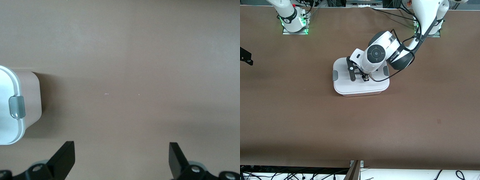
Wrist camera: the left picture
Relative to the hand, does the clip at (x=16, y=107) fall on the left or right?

Left

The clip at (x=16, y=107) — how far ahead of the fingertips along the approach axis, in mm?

280 millimeters

